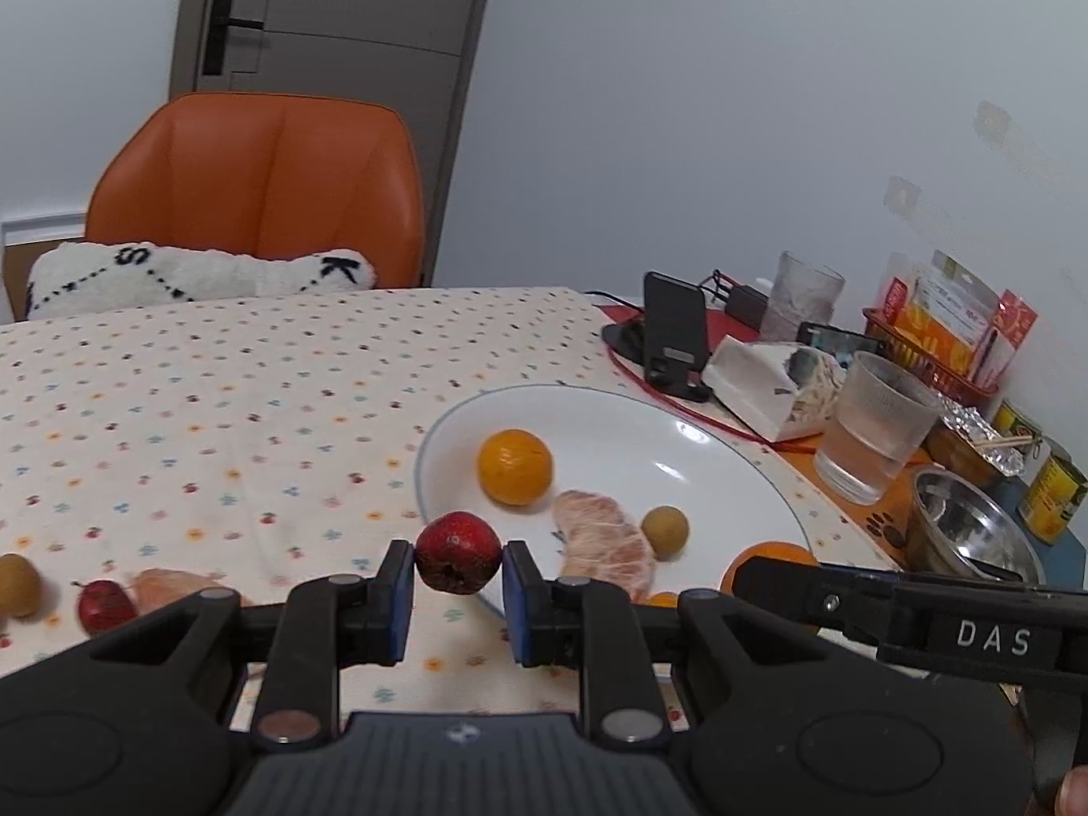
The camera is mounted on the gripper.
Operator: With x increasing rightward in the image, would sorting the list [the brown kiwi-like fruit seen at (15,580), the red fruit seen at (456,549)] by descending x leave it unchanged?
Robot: no
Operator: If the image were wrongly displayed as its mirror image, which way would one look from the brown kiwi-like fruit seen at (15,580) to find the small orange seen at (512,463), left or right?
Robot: left
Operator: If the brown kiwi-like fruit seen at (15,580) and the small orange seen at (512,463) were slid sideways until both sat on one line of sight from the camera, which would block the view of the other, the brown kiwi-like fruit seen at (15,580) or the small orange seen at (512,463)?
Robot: the brown kiwi-like fruit
